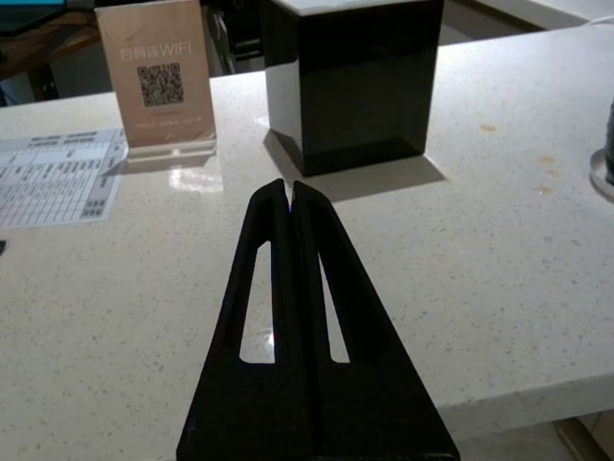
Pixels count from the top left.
Which has more distance from the camera: the spot at 459,112 or the spot at 171,186? -> The spot at 459,112 is deeper.
Depth estimate for the spot at 393,151, please. -> Estimated at 554 mm.
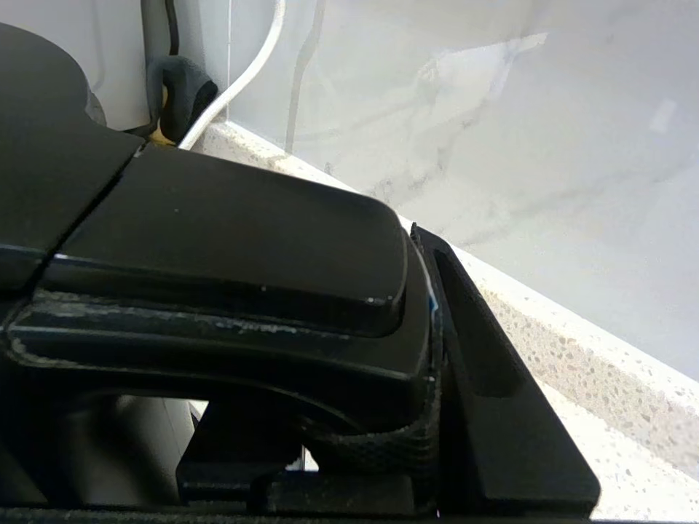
Which has more distance from the camera: the spot at 476,156 or the spot at 171,249? -> The spot at 476,156 is deeper.
Depth estimate for the spot at 663,195, please. -> Estimated at 237 mm.
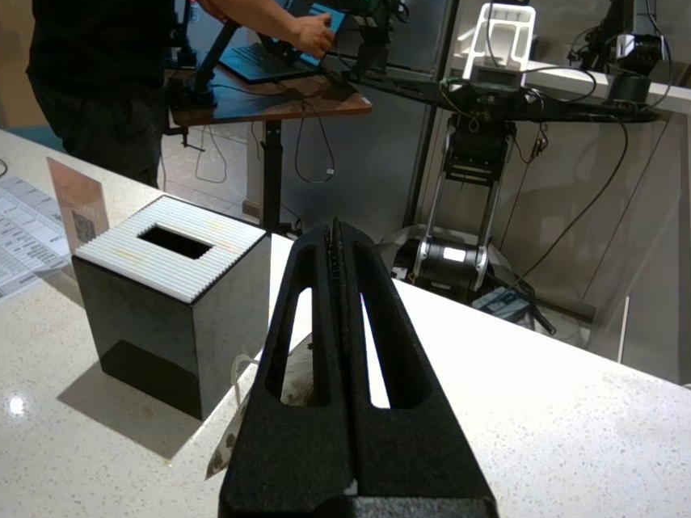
Which has more distance from the camera: the spot at 638,18 or the spot at 637,494? -> The spot at 638,18 is deeper.
Depth estimate for the spot at 298,62, please. -> Estimated at 1503 mm.
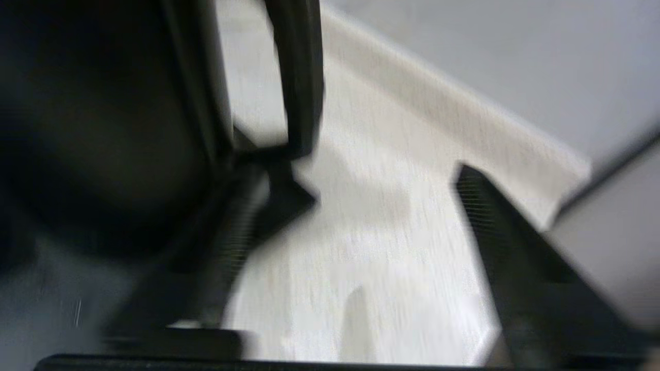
Which has more distance from the camera: the spot at 160,225 or the spot at 545,147? -> The spot at 545,147 is deeper.
Depth estimate for the spot at 157,127, please. -> Estimated at 156 mm.
